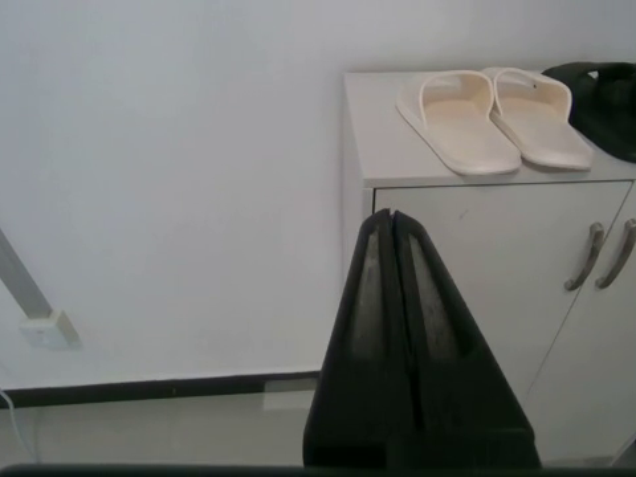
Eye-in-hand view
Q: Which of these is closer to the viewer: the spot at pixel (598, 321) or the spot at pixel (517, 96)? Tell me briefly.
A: Looks like the spot at pixel (517, 96).
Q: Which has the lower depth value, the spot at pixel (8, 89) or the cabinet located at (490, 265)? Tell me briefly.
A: That would be the cabinet located at (490, 265).
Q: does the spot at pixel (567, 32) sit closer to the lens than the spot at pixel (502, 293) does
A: No.
